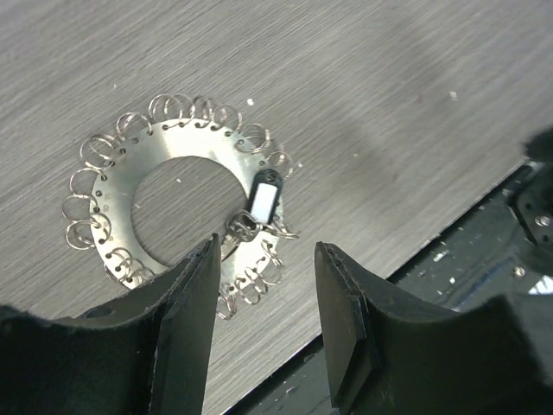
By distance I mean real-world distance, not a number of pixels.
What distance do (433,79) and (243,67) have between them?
0.552ft

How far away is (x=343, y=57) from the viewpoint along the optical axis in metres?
0.27

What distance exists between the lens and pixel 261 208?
0.852ft

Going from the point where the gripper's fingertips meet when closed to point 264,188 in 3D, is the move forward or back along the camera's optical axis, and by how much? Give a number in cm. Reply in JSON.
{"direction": "forward", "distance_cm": 10.9}

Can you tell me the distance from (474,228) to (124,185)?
30.8 cm

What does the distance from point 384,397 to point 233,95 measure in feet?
0.76

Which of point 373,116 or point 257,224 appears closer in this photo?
point 257,224

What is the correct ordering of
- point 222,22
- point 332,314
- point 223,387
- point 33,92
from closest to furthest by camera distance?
point 332,314, point 33,92, point 222,22, point 223,387

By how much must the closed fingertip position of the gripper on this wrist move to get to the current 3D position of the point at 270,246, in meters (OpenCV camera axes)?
(-0.002, 0.011, 0.121)

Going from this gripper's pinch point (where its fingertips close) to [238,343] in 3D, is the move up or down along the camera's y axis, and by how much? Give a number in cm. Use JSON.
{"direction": "down", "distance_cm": 9.0}

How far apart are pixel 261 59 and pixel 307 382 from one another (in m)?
0.27

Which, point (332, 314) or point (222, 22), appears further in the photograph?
point (222, 22)

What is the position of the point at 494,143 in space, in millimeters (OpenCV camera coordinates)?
(206, -62, 317)

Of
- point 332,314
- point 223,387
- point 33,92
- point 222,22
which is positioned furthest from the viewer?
point 223,387

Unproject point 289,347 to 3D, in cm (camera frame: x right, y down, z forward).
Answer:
(1.0, 11.6, 28.3)

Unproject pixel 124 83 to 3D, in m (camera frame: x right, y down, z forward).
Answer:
(-0.107, -0.088, 0.236)

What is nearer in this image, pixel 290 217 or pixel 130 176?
pixel 130 176

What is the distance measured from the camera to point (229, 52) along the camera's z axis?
0.25m

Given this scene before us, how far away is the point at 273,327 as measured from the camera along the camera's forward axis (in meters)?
0.28

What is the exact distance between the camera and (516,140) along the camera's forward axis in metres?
0.32

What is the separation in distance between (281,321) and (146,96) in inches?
7.93

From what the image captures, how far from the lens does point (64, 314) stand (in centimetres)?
23.9

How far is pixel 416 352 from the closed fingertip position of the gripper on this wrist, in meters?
0.10

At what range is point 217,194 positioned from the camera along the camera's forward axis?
25.8 centimetres

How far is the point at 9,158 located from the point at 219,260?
0.600ft

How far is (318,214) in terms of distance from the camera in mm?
279

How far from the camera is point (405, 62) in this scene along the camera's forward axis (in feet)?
0.95
